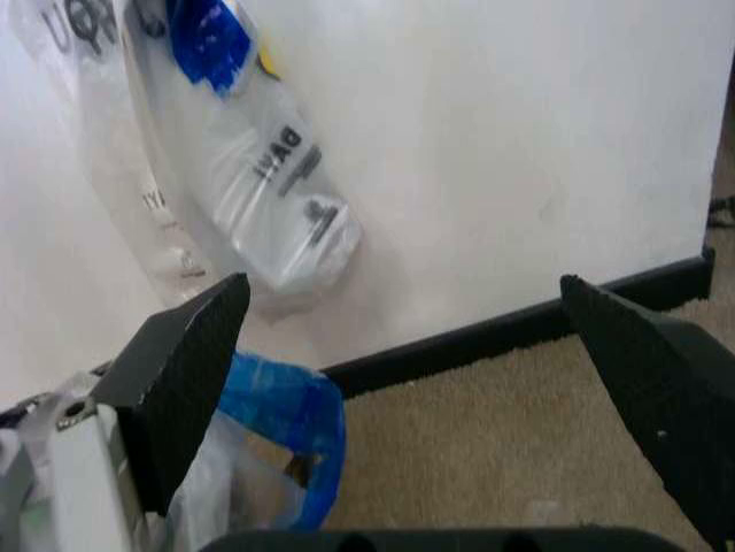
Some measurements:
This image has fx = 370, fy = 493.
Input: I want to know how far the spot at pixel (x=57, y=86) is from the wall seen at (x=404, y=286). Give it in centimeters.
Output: roughly 40.7 centimeters
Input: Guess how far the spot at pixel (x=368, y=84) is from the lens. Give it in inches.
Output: roughly 15.0 inches
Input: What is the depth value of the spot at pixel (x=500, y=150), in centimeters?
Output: roughly 40.6 centimeters
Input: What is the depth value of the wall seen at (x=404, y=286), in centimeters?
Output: roughly 48.7 centimeters
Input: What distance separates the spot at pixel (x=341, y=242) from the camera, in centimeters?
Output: roughly 42.4 centimeters
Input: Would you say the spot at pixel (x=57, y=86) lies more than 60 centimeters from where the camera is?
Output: no
